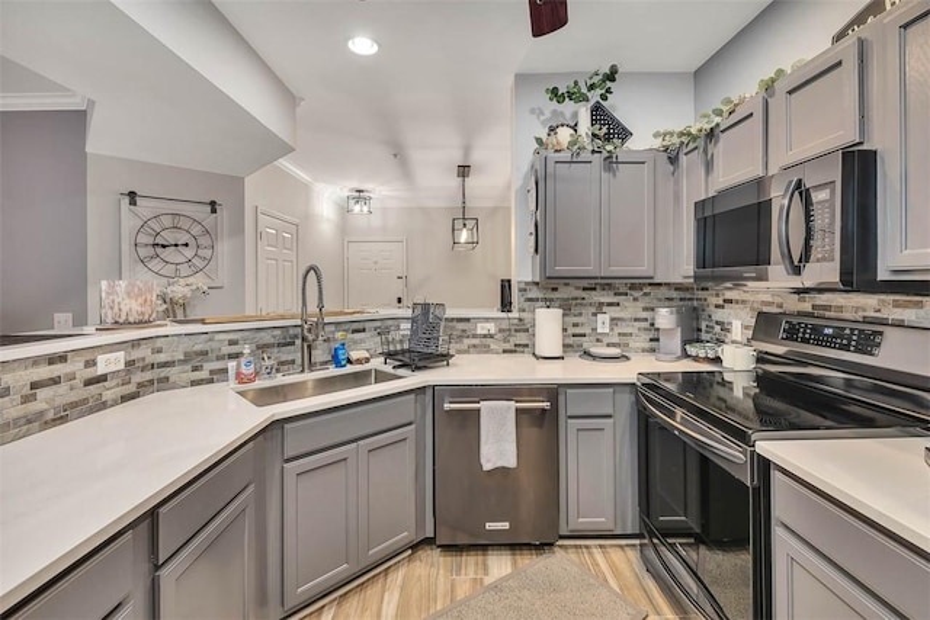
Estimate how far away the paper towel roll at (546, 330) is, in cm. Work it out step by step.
Opposite edges: (548, 307), (548, 358)
True size ≈ 31.8 cm
Size in the image = 358 − 307 = 51 px
Focal length ≈ 410 px
Depth = focal length × true size ÷ size in the image = 410 × 31.8 ÷ 51 = 255.6 cm
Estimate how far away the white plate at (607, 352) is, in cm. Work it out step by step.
Opposite edges: (586, 352), (623, 352)
True size ≈ 22.7 cm
Size in the image = 623 − 586 = 37 px
Depth = focal length × true size ÷ size in the image = 410 × 22.7 ÷ 37 = 251.5 cm
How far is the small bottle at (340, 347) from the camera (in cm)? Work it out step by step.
Opposite edges: (338, 332), (341, 368)
True size ≈ 19.9 cm
Size in the image = √((341 − 338)² + (368 − 332)²) = 36 px
Depth = focal length × true size ÷ size in the image = 410 × 19.9 ÷ 36 = 226.6 cm
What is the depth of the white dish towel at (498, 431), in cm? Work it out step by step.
Opposite edges: (498, 400), (498, 468)
True size ≈ 34.0 cm
Size in the image = 468 − 400 = 68 px
Depth = focal length × true size ÷ size in the image = 410 × 34.0 ÷ 68 = 205.0 cm
